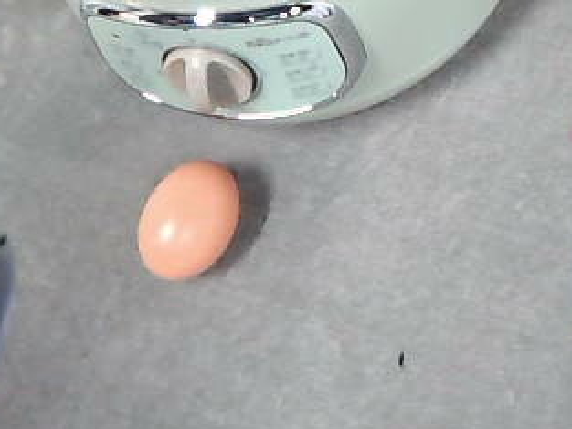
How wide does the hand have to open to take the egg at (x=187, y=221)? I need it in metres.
about 0.046m
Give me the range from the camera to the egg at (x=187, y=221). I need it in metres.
about 0.371m
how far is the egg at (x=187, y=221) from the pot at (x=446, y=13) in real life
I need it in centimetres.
about 14.9cm
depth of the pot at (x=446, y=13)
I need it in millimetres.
about 364mm
